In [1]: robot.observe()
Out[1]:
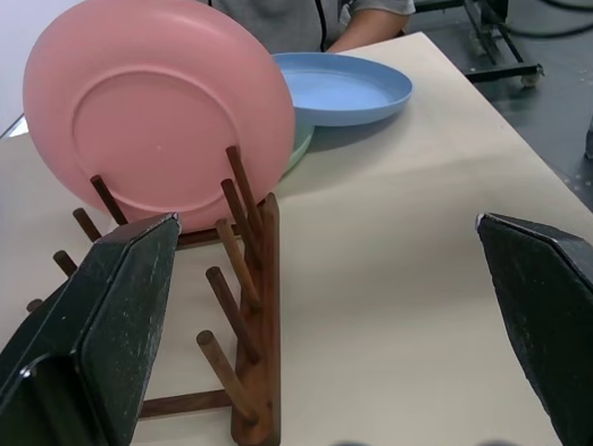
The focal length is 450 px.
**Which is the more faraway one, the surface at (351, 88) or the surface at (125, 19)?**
the surface at (351, 88)

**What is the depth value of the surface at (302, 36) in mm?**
823 mm

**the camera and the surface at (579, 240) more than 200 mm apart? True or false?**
false

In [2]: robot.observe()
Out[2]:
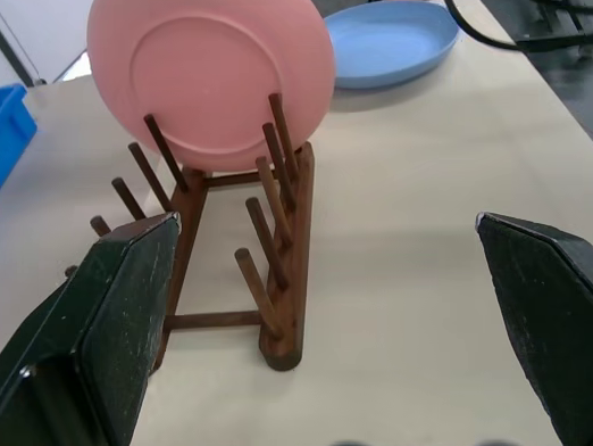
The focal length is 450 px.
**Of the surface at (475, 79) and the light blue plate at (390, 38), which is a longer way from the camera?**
the light blue plate at (390, 38)

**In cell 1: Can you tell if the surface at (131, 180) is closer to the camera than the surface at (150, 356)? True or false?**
false

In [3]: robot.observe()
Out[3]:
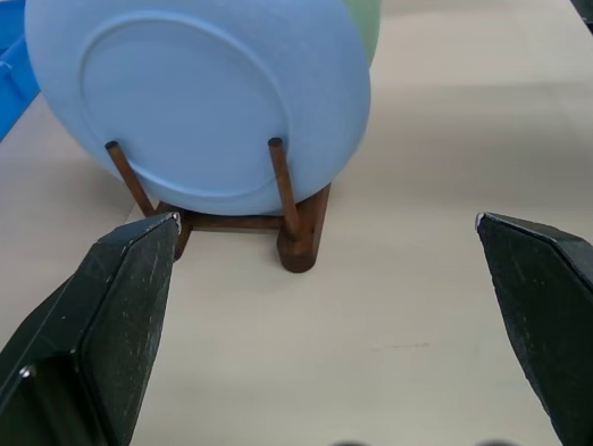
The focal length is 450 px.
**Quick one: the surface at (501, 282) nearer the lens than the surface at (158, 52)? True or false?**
true

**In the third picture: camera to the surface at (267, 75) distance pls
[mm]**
196 mm

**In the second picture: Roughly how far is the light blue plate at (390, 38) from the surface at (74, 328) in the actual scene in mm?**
548 mm

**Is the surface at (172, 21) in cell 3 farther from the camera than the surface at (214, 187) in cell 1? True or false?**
false

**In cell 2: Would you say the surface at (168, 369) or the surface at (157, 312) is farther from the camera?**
the surface at (168, 369)

